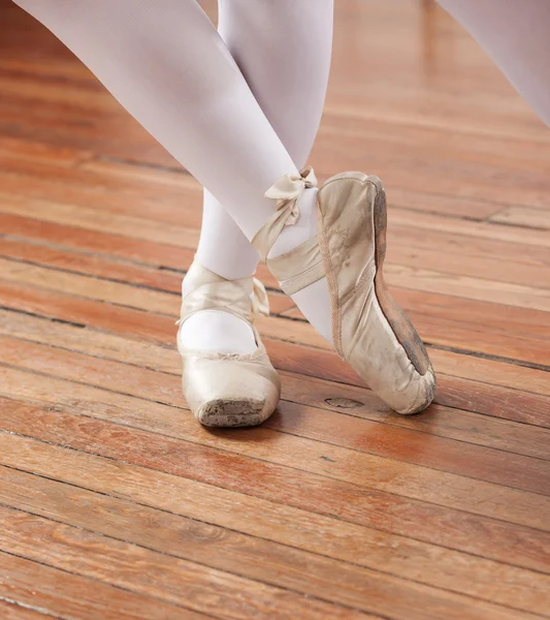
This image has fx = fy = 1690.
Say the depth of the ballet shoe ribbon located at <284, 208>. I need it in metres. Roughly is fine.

1.48 metres.

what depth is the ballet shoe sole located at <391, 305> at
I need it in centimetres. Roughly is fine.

155 centimetres from the camera.

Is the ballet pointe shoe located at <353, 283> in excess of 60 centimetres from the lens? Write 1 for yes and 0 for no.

1

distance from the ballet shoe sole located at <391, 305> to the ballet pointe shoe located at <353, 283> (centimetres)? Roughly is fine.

I get 6 centimetres.

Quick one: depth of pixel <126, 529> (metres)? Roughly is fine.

Estimated at 1.44 metres.

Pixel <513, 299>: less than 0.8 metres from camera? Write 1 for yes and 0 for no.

0

